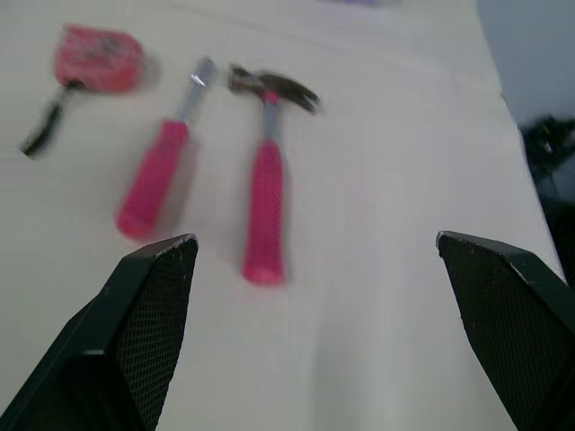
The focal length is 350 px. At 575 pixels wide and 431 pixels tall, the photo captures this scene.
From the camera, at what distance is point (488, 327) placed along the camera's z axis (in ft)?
0.26

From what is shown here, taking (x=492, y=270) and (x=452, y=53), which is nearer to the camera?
(x=492, y=270)

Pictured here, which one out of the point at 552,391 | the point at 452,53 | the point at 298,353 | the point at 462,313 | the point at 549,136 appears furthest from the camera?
the point at 549,136

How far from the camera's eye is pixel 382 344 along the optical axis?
19.3 centimetres

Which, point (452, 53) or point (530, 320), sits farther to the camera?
point (452, 53)

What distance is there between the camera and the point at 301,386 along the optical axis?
0.572 feet

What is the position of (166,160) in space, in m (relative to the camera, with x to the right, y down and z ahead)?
(-0.074, -0.034, 0.214)

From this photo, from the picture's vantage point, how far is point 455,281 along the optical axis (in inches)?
3.72

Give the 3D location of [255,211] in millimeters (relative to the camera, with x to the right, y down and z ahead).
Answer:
(-20, -3, 212)

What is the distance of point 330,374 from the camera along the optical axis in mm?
180

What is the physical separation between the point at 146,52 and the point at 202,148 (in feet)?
0.38

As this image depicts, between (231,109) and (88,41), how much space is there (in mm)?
119

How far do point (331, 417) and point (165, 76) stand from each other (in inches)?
10.25

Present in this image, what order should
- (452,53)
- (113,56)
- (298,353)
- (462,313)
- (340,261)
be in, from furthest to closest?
(452,53)
(113,56)
(340,261)
(298,353)
(462,313)

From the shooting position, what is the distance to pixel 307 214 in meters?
0.23

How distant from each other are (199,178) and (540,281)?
19.8 cm

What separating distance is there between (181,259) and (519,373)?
7.9cm

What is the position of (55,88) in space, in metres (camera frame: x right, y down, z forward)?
(-0.165, -0.091, 0.248)

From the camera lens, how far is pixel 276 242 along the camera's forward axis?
0.664 ft

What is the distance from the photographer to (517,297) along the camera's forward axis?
69mm

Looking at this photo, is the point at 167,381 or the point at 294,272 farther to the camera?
the point at 294,272

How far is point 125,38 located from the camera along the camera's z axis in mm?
272

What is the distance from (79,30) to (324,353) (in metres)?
0.29
